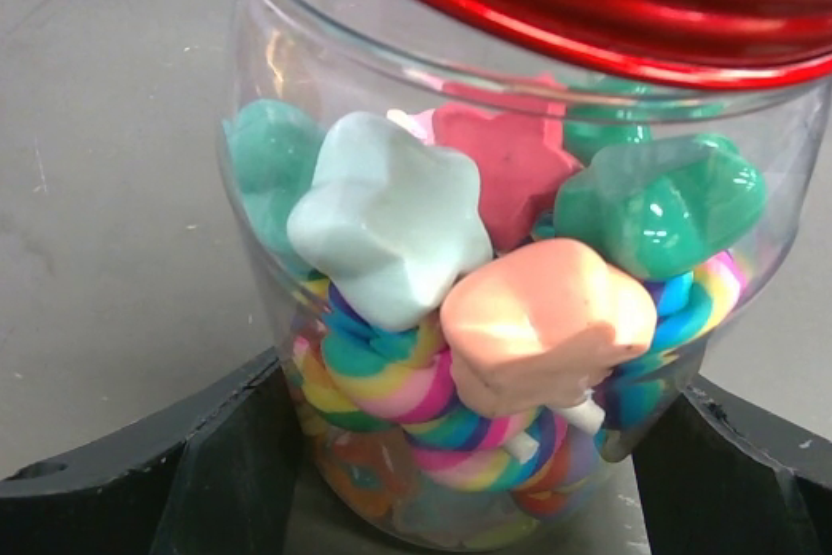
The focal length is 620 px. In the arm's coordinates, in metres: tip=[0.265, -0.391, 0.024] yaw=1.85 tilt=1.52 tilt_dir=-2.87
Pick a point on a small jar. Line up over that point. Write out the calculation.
Small jar: pixel (507, 241)
Going straight down, the gripper lands at: (458, 379)
Error right in the image ~ -0.005 m (measured in the arm's xy plane; from this camera angle, the point appears right of the landing spot)
Error up in the image ~ -0.032 m (measured in the arm's xy plane; from this camera angle, the point appears above the landing spot)
Image right, in the arm's axes = (cos(yaw), sin(yaw)) = (cos(1.85), sin(1.85)) = (-0.276, 0.961)
Image up, in the arm's axes = (-sin(yaw), cos(yaw)) = (-0.961, -0.276)
Move = error right * image right + error up * image up = -0.005 * (-0.276, 0.961) + (-0.032) * (-0.961, -0.276) = (0.032, 0.004) m
Target = tip + move = (0.265, -0.391) + (0.032, 0.004) = (0.297, -0.387) m
Length of the move = sqrt(0.032**2 + 0.004**2) = 0.032 m
Already lined up (within 0.02 m)? 0.032 >= 0.02, so no
